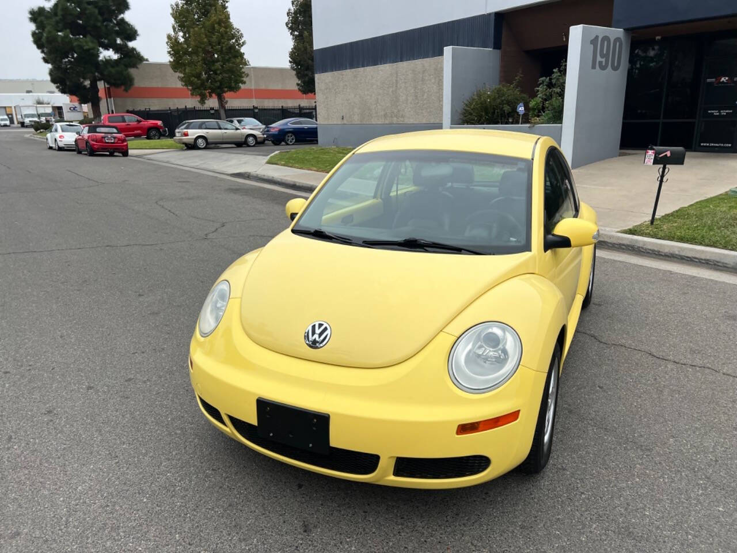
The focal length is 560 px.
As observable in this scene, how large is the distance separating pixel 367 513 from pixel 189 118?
4039 centimetres

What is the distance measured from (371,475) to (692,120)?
660 inches

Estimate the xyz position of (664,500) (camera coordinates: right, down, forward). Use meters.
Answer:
(1.38, 1.04, 2.61)

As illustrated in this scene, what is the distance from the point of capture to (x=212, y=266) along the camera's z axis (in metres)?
6.50

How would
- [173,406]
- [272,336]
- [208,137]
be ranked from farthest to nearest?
[208,137] → [173,406] → [272,336]

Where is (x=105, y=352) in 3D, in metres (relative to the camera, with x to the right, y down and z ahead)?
(-1.99, 0.58, 4.23)

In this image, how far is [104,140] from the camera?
24562mm

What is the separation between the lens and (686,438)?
3127 mm

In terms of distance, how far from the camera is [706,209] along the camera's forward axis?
8.66 m

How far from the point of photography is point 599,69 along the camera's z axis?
13734 millimetres

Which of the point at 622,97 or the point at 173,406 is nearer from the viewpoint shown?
the point at 173,406

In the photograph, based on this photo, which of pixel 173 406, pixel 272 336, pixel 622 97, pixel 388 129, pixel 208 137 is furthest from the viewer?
pixel 208 137

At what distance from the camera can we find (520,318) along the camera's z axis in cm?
253

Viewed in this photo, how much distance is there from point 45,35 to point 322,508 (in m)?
53.7

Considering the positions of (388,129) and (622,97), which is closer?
(622,97)

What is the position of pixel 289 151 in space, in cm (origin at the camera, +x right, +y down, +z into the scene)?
(-305, -484, 2173)

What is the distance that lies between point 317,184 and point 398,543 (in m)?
11.3

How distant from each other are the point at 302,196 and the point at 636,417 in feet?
32.5

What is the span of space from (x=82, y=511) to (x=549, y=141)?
3.51 meters

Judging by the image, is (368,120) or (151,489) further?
(368,120)

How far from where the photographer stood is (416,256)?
2941 mm

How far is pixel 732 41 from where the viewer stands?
14.5m

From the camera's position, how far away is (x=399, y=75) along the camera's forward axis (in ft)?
67.2
